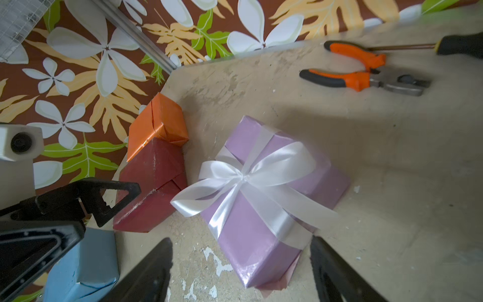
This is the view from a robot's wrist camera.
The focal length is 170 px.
For the glossy lilac box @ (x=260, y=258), what's the left/right correction for the gripper, in centimetres? right: 1.7
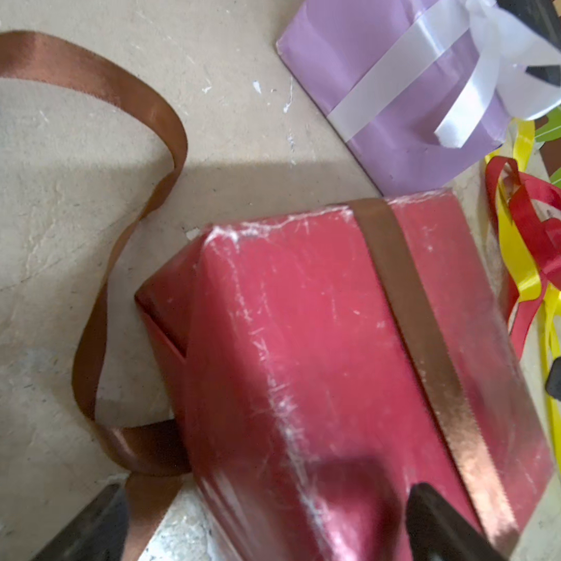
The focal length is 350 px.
For the tied white bow, what's the left/right correction for the gripper, in centimetres? right: 13.9
